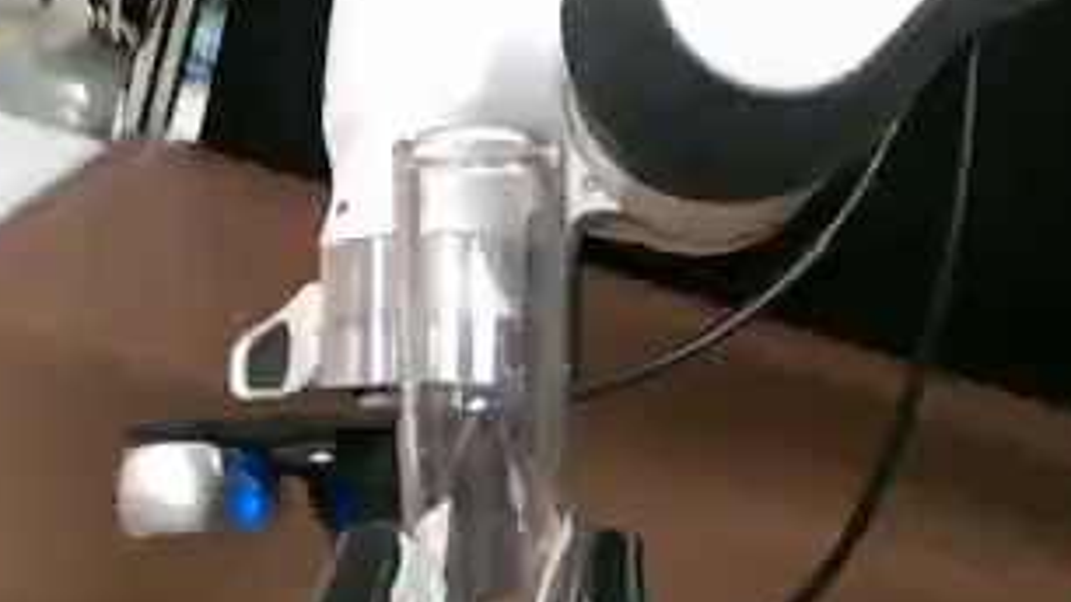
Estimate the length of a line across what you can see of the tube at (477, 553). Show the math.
Physical span ≈ 1.7 cm
Opposite edges: (404, 553), (561, 553)
Apparent span = 561 - 404 = 157 px
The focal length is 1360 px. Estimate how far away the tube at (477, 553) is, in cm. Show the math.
Distance = focal length * physical span / apparent span = 1360 * 1.7 / 157 = 14.7 cm
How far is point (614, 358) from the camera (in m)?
1.10
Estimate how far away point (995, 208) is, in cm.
134.3
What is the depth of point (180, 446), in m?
0.49
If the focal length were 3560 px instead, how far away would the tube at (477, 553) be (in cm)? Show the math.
Distance = focal length * physical span / apparent span = 3560 * 1.7 / 157 = 38.5 cm
